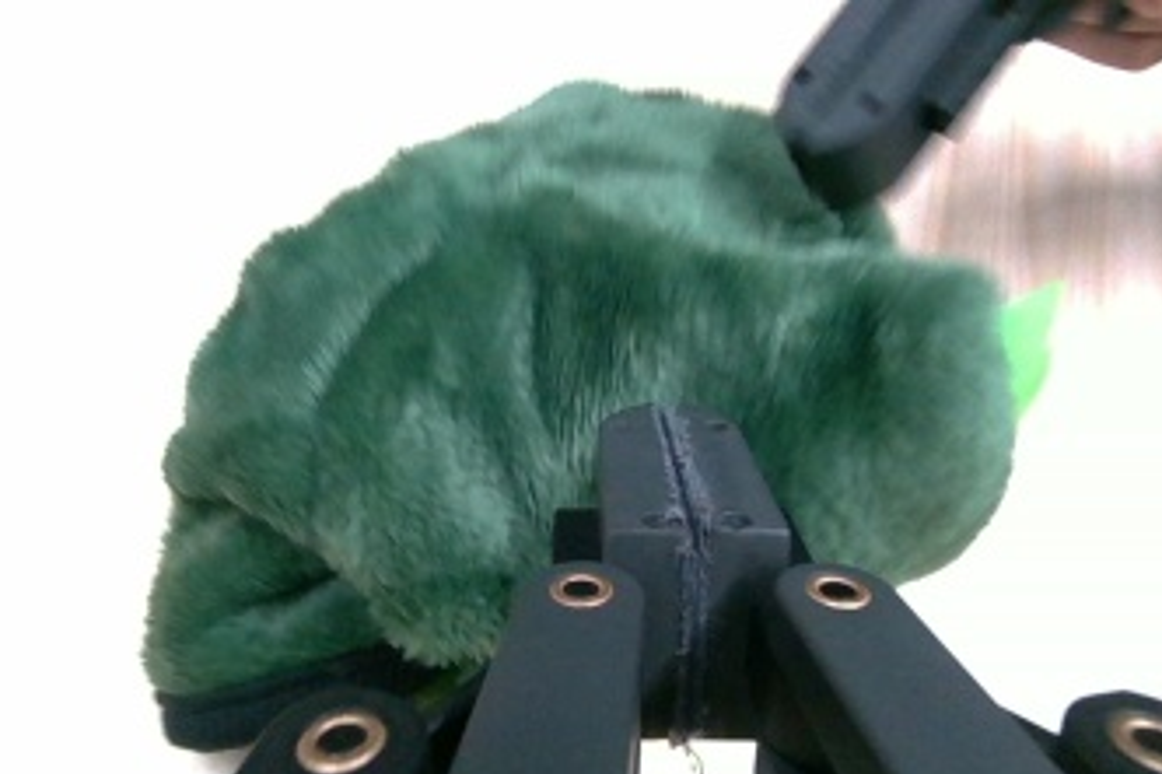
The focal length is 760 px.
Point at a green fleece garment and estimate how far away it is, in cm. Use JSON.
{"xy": [586, 264], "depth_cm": 12.4}
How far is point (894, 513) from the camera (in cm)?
11.0
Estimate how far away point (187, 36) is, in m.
0.27
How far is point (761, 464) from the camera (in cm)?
11.0
